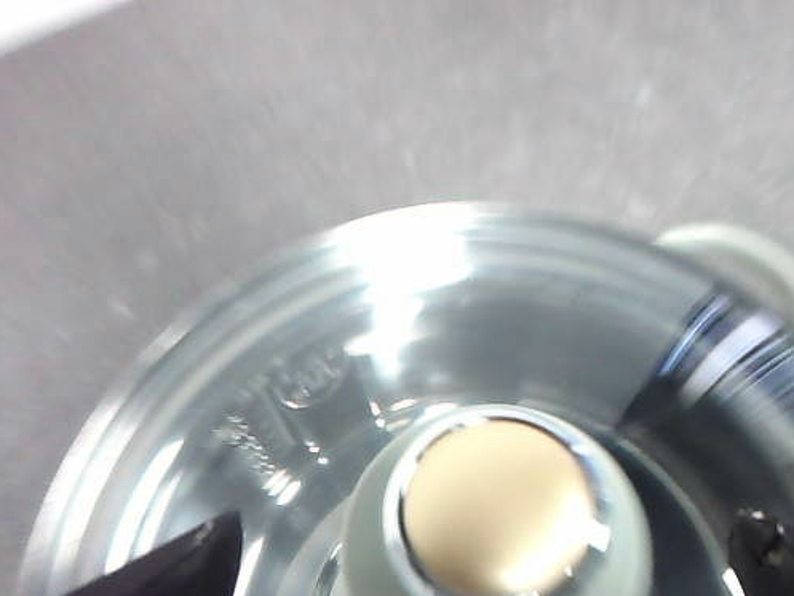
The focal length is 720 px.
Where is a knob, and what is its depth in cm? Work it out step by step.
Pixel: (502, 552)
Edge pixels: (432, 444), (562, 581)
Apparent size = sqrt((562 - 432)^2 + (581 - 444)^2) = 189 px
True size ≈ 3.9 cm
Distance = focal length * true size / apparent size = 720 * 3.9 / 189 = 14.9 cm
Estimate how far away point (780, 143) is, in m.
0.452
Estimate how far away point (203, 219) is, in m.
0.417
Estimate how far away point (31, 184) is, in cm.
43.1
